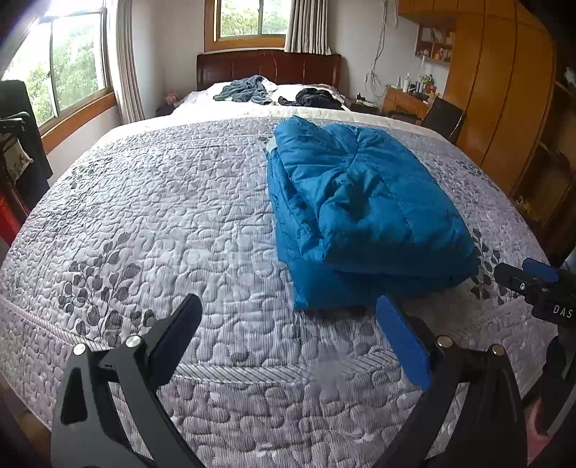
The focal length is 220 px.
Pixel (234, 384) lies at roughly 0.163 m from the camera.
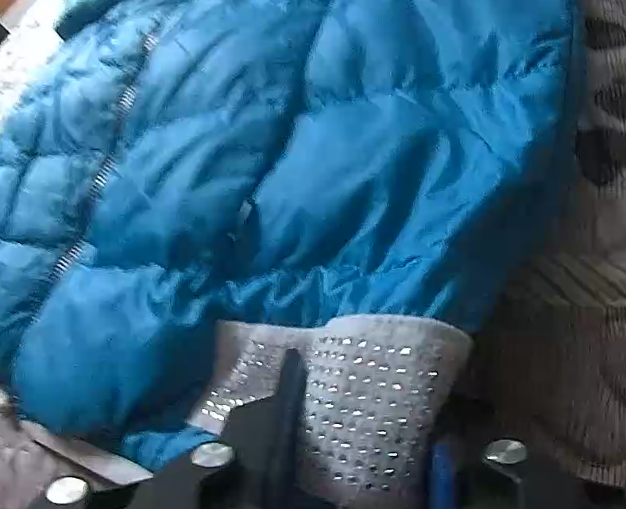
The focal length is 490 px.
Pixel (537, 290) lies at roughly 0.122 m from the camera.
